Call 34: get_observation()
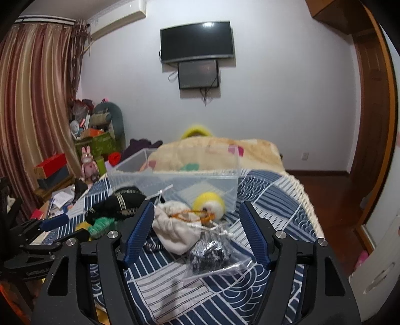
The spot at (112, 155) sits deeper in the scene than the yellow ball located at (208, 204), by 93.4cm.
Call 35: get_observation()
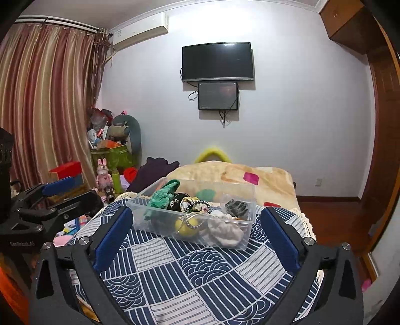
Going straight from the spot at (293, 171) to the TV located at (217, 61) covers 139.0cm.
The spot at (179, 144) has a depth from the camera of 173.0cm.
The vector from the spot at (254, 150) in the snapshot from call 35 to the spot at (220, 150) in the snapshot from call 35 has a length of 35.5cm.
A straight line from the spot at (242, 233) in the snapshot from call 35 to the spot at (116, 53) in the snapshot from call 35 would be 251.0cm long.
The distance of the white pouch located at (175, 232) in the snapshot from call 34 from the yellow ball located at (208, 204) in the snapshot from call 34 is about 6.9cm.
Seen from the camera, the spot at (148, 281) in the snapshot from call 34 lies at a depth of 14.4cm.
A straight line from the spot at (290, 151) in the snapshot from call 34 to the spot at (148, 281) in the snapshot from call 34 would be 179.3cm long.
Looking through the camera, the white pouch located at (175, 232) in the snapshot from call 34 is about 16.6cm away.
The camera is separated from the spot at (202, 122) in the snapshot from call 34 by 156.4cm.
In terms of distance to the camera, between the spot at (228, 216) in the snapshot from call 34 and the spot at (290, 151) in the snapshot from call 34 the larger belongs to the spot at (290, 151) in the snapshot from call 34.
